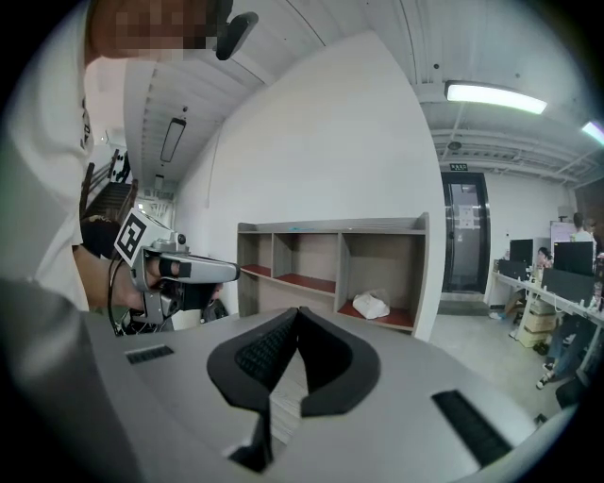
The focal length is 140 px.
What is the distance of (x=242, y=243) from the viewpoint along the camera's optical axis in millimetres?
819

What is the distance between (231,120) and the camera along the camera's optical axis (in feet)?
4.372

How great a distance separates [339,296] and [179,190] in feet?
14.519

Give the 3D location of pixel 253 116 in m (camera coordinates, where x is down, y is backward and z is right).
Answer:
(-1.140, -1.040, -0.458)

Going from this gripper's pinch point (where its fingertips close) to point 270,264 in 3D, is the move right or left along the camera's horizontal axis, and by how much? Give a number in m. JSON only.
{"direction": "left", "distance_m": 0.180}

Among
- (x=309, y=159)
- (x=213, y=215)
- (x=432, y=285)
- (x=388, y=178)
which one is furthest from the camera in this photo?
(x=213, y=215)

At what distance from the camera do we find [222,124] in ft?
4.982

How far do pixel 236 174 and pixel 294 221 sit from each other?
2.651 feet

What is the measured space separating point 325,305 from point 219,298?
1.172 meters

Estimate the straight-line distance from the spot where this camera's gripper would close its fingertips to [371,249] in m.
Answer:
0.486

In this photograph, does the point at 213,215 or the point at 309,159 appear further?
the point at 213,215

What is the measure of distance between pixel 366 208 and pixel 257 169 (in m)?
0.800

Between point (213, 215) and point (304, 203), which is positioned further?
point (213, 215)

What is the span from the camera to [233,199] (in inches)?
43.29

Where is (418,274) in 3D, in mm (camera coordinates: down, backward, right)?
(109, -366, 361)

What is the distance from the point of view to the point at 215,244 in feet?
4.229

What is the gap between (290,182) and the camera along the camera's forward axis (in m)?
0.749

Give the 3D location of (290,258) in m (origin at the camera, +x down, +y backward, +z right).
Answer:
(0.101, -0.715, -0.064)

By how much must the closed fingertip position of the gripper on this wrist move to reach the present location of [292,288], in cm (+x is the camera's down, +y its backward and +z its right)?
(20.7, -62.1, -4.9)

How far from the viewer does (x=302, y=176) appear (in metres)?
0.703

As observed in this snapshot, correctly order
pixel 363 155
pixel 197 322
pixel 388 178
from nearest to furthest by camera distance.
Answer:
1. pixel 388 178
2. pixel 363 155
3. pixel 197 322

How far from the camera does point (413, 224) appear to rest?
0.421 m

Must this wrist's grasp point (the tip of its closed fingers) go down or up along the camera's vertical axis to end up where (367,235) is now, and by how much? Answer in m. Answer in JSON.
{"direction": "up", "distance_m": 0.067}

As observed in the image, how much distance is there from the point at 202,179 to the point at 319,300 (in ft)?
7.100

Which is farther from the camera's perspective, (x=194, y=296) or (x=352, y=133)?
(x=352, y=133)

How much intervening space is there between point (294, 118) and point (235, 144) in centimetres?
76.1

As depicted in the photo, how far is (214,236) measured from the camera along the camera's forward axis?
130.8cm
